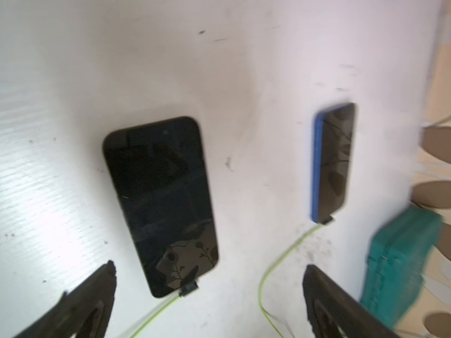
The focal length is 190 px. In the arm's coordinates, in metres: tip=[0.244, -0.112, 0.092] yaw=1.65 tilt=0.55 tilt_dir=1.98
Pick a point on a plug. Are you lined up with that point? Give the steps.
Plug: pixel (188, 288)
Where the gripper would land: (165, 209)
Gap right in the picture ≈ 0.017 m
Gap up in the picture ≈ -0.086 m
Picture right, in the arm's axes = (cos(yaw), sin(yaw)) = (cos(1.65), sin(1.65)) = (-0.079, 0.997)
Picture up, in the arm's axes = (-sin(yaw), cos(yaw)) = (-0.997, -0.079)
Move = gap right × picture right + gap up × picture up = 0.017 × (-0.079, 0.997) + (-0.086) × (-0.997, -0.079) = (0.084, 0.024) m
New position = tip + move = (0.244, -0.112) + (0.084, 0.024) = (0.328, -0.088) m
Distance to move = √(0.084² + 0.024²) = 0.087 m
Lined up (within 0.02 m)? 0.087 ≥ 0.02, so no
